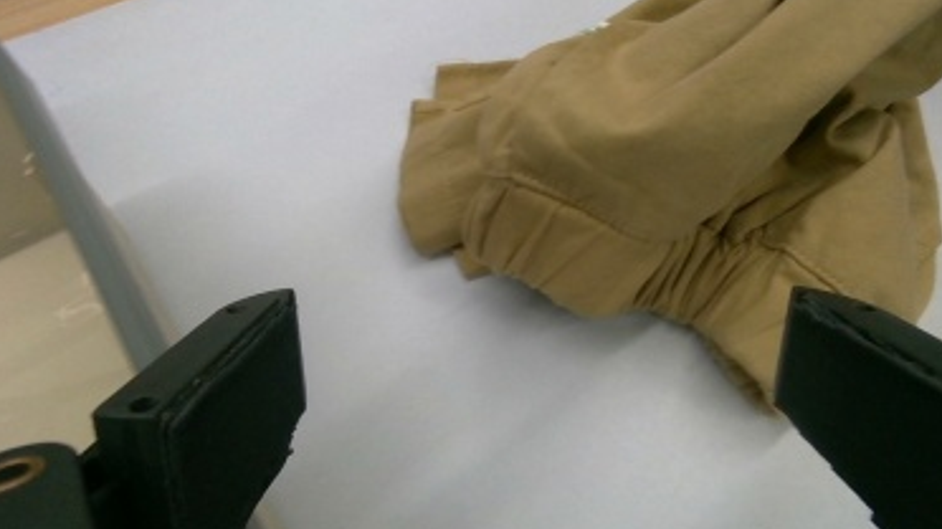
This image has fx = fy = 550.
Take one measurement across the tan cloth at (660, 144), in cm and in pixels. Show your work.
True size ≈ 22.0 cm
Endpoints: (436, 98), (934, 201)
Apparent size = sqrt((934 - 436)^2 + (201 - 98)^2) = 509 px
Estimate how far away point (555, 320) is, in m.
0.212
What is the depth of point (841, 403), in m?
0.078
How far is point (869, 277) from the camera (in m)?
0.168
